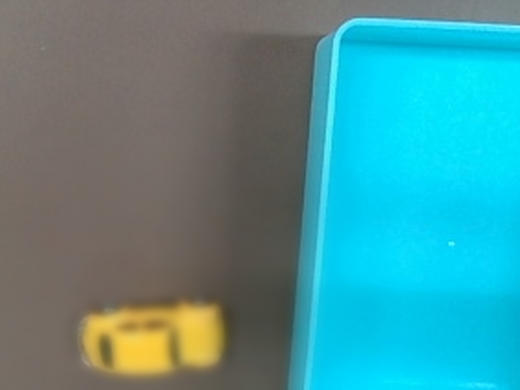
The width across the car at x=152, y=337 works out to 5.0 cm.
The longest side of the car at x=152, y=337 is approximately 10.8 cm.
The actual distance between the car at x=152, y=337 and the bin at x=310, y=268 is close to 13.3 cm.
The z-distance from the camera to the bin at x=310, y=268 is 44.0 cm.
